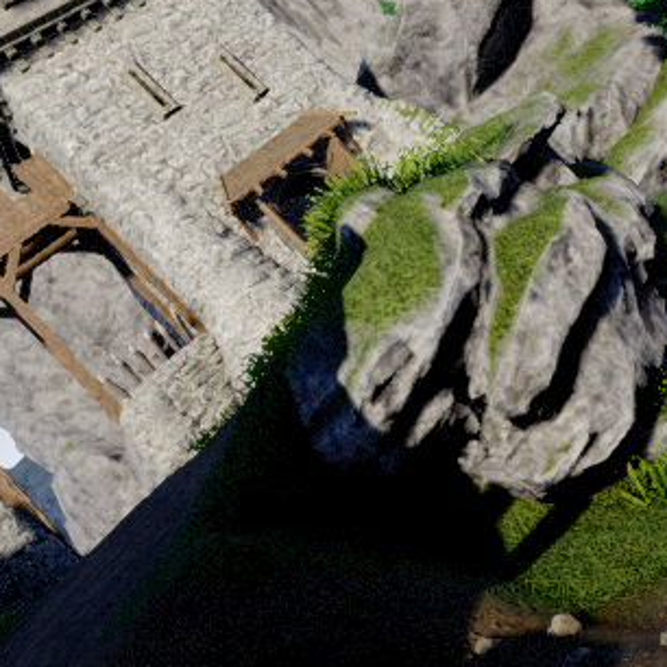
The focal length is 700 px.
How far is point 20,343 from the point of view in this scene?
64350 millimetres

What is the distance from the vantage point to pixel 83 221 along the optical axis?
85.7ft

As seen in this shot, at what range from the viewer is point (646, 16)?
95.5 feet

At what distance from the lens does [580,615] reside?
25.5 ft

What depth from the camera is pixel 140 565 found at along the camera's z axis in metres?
11.3

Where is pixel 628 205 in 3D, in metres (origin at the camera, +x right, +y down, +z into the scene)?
(5.15, -2.24, 11.64)

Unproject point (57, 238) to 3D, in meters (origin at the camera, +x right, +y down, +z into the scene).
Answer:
(-10.92, -3.99, 28.33)

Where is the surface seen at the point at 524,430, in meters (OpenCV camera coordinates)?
(2.61, 1.23, 9.75)

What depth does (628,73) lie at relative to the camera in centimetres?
2759

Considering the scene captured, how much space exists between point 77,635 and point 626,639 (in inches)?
291

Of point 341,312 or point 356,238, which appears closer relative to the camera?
point 341,312

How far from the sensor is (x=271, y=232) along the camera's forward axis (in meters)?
24.2

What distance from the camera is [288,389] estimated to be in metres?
11.6

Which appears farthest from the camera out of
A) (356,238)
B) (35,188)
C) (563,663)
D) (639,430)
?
(35,188)

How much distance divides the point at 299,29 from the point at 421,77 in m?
23.5

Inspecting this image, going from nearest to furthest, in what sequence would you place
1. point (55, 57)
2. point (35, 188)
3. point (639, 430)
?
point (639, 430) < point (55, 57) < point (35, 188)

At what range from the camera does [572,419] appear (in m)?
9.36

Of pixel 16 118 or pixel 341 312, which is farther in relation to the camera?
pixel 16 118

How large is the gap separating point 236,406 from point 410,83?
753 inches

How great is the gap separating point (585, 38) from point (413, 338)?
1107 inches

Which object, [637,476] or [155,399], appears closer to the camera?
[637,476]

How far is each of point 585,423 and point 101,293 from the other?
1924 inches

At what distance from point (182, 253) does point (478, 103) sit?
17.5 meters
